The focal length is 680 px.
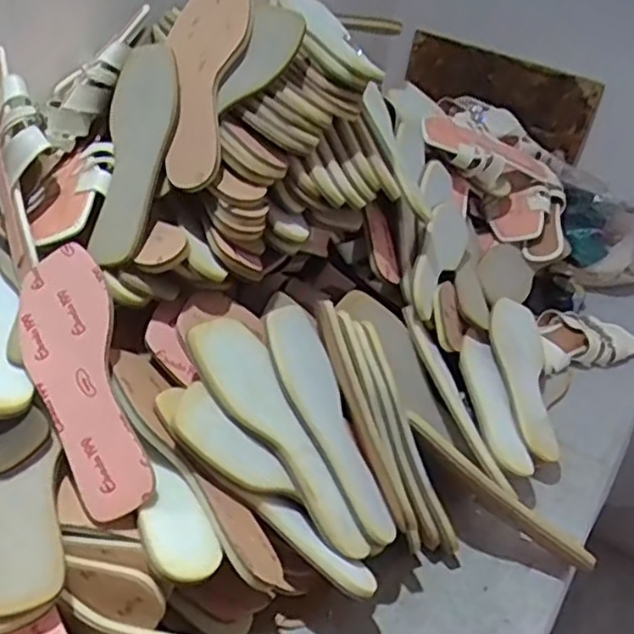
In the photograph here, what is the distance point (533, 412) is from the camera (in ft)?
2.606

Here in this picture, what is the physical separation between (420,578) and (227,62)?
53.1cm

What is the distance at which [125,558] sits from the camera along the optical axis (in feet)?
1.630

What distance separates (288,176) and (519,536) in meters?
0.435

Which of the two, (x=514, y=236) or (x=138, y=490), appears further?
(x=514, y=236)

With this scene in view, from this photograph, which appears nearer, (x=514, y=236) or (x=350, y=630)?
(x=350, y=630)

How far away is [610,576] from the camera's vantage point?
1.503 meters

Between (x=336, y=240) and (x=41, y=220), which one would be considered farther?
(x=336, y=240)

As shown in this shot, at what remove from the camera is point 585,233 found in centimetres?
98.2

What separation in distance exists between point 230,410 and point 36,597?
19.8 cm

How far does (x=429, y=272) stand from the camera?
2.548 ft

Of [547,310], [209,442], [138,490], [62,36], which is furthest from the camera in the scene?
[547,310]

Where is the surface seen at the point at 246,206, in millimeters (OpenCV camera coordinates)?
(-64, -101, 617)

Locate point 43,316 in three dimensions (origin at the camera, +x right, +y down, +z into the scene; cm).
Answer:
(-22.9, 0.0, 56.9)

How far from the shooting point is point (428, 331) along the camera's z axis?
77.1 cm

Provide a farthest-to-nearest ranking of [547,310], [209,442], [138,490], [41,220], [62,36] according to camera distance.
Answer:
[547,310], [62,36], [41,220], [209,442], [138,490]

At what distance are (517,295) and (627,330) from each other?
174mm

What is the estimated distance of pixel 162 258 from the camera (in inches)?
23.09

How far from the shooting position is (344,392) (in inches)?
25.38

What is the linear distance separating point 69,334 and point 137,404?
81mm

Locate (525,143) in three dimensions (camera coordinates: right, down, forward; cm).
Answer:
(31.9, -26.5, 103.8)

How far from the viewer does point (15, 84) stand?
2.010 ft

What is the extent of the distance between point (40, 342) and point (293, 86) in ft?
1.108
